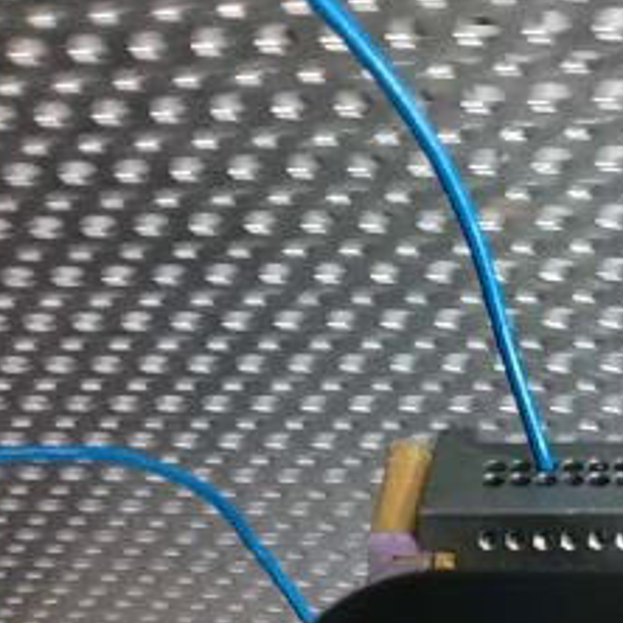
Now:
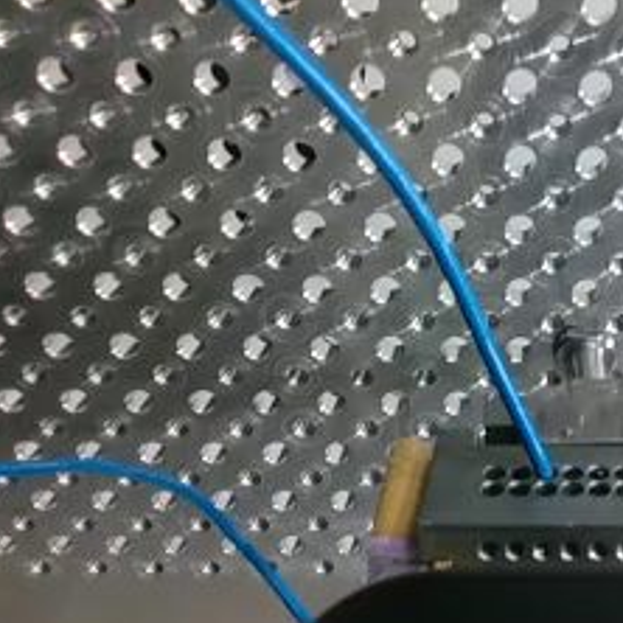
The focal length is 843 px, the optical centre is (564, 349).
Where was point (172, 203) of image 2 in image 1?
[380, 431]
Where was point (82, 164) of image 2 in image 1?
[322, 411]
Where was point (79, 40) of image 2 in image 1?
[319, 344]
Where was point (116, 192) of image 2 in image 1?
[343, 424]
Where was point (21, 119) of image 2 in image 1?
[281, 386]
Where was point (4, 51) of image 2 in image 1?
[270, 351]
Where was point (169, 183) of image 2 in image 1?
[378, 420]
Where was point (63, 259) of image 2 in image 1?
[309, 462]
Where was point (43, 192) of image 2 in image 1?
[296, 425]
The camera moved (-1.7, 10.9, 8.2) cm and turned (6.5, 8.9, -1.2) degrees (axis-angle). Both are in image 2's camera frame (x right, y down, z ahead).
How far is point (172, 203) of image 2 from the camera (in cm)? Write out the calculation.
Same point in image 1: (380, 431)
Lens distortion: small
Corrected for the turn = (380, 431) rotated by (-6.5, -8.9, 1.2) degrees = (229, 530)
Shift in y = 530 - 203 = 327 px
Pixels from centre = 530 - 349 = 181 px
Depth = (focal length * move down - pixels from centre * move ahead) / shift = (843 * 10.9 - 181 * 8.2) / 327 = (9188.7 - 1484.2) / 327 = 7704.5 / 327 = 23.6 cm
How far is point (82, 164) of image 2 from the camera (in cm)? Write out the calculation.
Same point in image 1: (322, 411)
Lens distortion: small
Corrected for the turn = (322, 411) rotated by (-6.5, -8.9, 1.2) degrees = (165, 508)
Shift in y = 508 - 164 = 344 px
Pixels from centre = 508 - 349 = 159 px
Depth = (focal length * move down - pixels from centre * move ahead) / shift = (843 * 10.9 - 159 * 8.2) / 344 = (9188.7 - 1303.8) / 344 = 7884.9 / 344 = 22.9 cm
